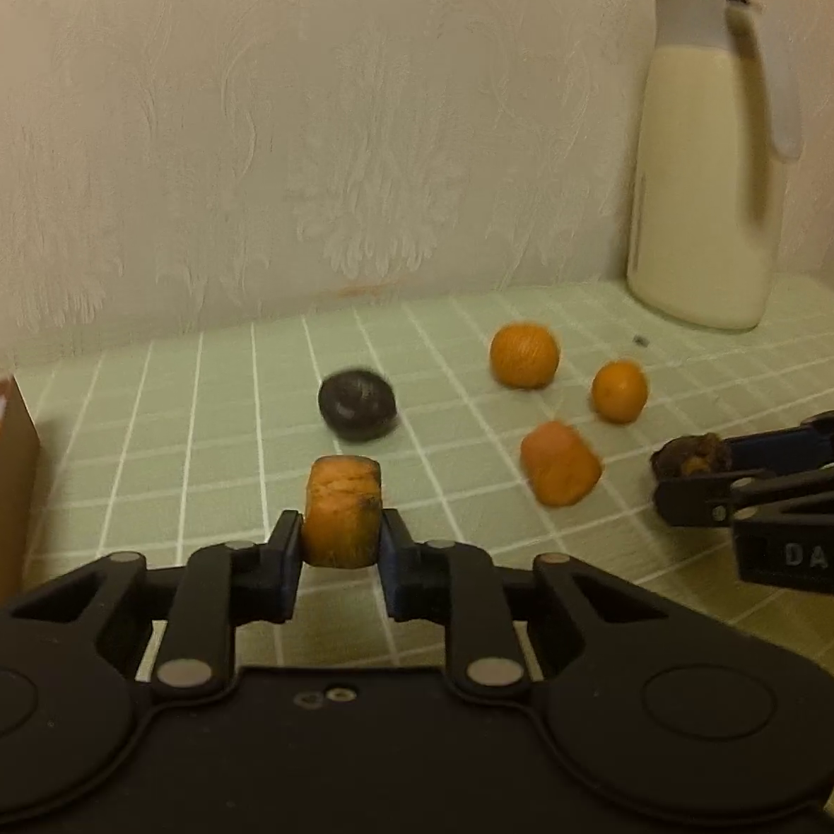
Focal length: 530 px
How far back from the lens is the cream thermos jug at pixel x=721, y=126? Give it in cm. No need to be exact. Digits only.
26
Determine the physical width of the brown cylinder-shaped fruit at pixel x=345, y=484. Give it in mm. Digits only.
22
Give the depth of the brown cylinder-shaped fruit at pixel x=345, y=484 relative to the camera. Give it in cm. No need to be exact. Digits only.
15
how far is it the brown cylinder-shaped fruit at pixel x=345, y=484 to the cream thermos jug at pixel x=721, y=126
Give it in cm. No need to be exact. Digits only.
36
